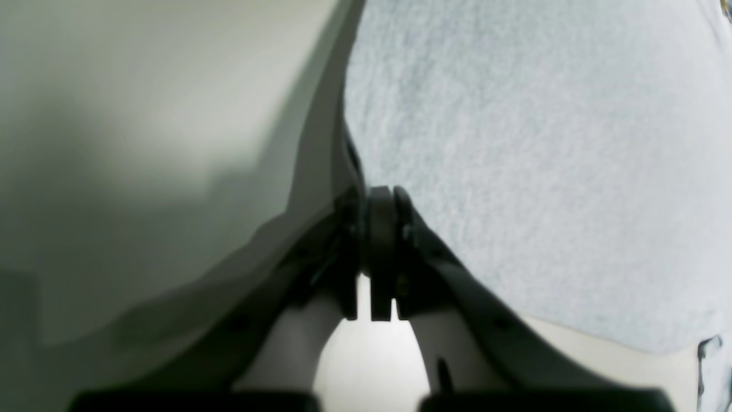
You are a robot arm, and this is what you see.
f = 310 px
As for pixel x=163, y=43 and pixel x=503, y=86, the farther away is pixel x=503, y=86.
